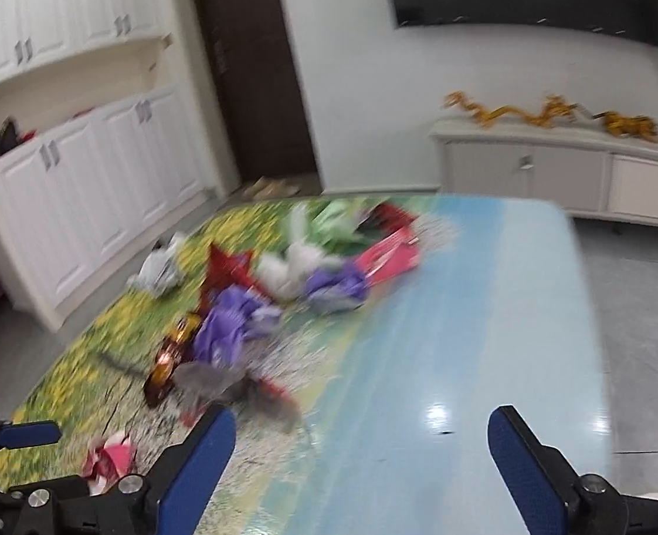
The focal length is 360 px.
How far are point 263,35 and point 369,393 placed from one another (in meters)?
2.475

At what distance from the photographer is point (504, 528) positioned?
0.129 meters

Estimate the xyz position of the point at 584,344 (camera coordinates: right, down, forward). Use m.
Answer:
(0.188, 0.052, 0.213)

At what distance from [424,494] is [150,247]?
7.315ft

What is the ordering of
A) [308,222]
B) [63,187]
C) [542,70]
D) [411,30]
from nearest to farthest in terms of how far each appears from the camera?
[308,222] → [542,70] → [411,30] → [63,187]

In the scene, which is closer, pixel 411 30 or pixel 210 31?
pixel 411 30

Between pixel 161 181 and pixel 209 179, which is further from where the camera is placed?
pixel 209 179

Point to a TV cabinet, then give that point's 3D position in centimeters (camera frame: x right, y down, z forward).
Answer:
[632,187], at (105.7, -33.4, 92.6)

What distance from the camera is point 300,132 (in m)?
2.317

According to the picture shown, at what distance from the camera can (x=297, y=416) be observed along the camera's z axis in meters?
0.227

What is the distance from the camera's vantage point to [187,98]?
7.226 feet

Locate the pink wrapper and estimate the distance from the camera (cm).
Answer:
[113,460], 21.0 cm

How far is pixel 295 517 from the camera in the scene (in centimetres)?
16.4

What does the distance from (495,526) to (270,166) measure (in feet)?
8.604

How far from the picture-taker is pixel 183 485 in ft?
0.229

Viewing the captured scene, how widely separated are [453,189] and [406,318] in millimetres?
1071

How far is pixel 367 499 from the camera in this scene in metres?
0.165

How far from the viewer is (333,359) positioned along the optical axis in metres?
0.267

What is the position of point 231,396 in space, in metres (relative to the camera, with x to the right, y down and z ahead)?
(-0.073, 0.092, 0.247)

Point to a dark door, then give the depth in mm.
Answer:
(251, 63), 2164 mm
